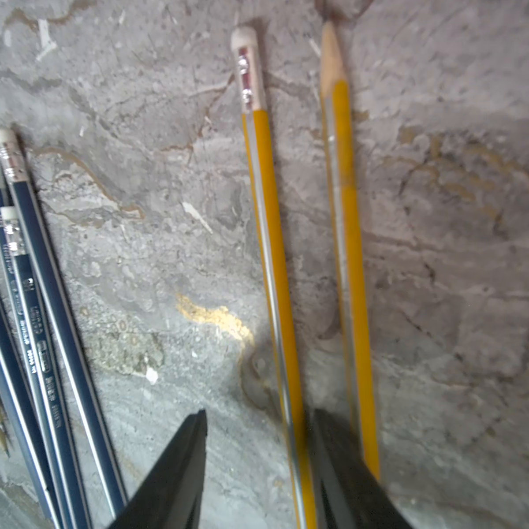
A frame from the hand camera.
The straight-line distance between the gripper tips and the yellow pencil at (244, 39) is 108 mm.
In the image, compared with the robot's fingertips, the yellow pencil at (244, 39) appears higher.
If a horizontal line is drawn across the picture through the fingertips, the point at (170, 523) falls below it.
